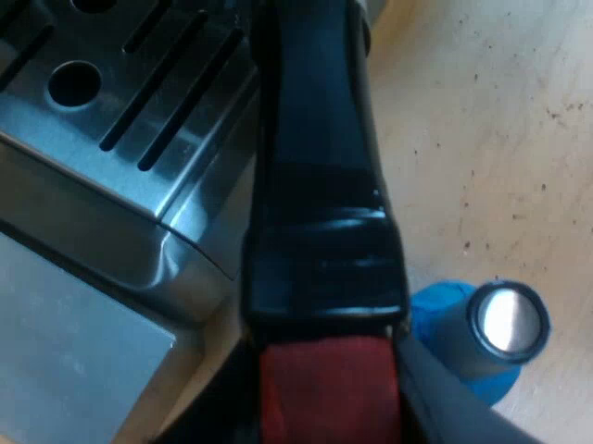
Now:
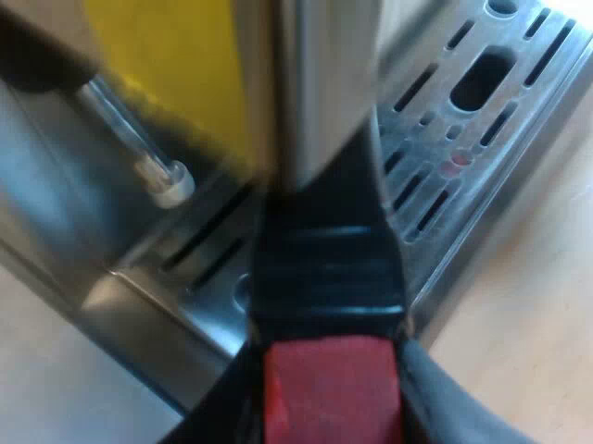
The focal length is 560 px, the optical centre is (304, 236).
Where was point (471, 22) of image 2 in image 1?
out of view
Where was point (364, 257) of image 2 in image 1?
moved
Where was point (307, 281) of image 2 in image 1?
moved
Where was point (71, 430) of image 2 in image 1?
out of view
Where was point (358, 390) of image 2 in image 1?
moved
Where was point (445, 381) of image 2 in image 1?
on the gripper
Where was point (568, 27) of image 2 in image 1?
out of view
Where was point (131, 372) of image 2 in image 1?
out of view
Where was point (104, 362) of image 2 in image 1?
out of view
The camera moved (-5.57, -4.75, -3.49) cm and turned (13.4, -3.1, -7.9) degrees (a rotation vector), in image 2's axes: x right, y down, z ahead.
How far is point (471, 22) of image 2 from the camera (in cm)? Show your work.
Same point in image 1: out of view, so can't triangulate
Estimated depth: about 34.7 cm
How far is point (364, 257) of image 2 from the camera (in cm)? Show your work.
Same point in image 1: it moved, so can't triangulate
Estimated depth: about 8.8 cm
